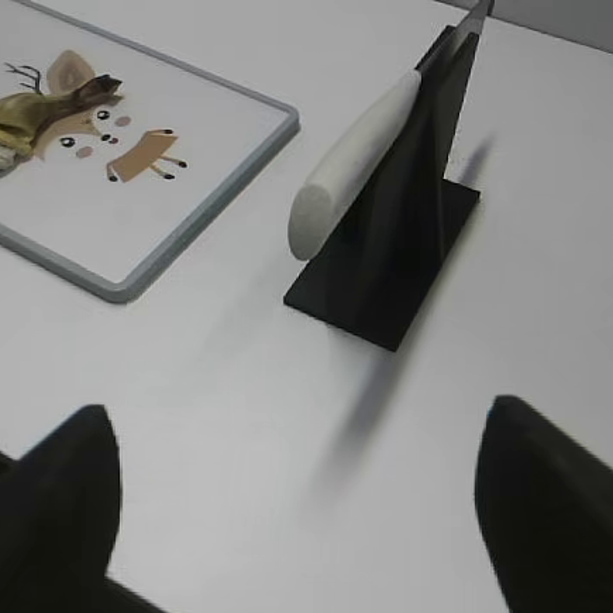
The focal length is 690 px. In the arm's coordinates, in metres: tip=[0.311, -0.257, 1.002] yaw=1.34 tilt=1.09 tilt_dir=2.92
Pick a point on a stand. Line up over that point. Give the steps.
Stand: pixel (398, 227)
Spot straight below the gripper: below the image
Gap right in the image ≈ 0.059 m
Gap up in the image ≈ 0.240 m
Image right, in the arm's axes = (cos(yaw), sin(yaw)) = (cos(1.34), sin(1.34)) = (0.229, 0.973)
Image up, in the arm's axes = (-sin(yaw), cos(yaw)) = (-0.973, 0.229)
Move = gap right · image right + gap up · image up = 0.059 · (0.229, 0.973) + 0.240 · (-0.973, 0.229) = (-0.220, 0.112) m
Target = tip + move = (0.311, -0.257) + (-0.220, 0.112) = (0.091, -0.145) m
Length of the move = √((-0.220)² + 0.112²) = 0.247 m
Lined up before moving (within 0.02 m)? 0.247 ≥ 0.02, so no
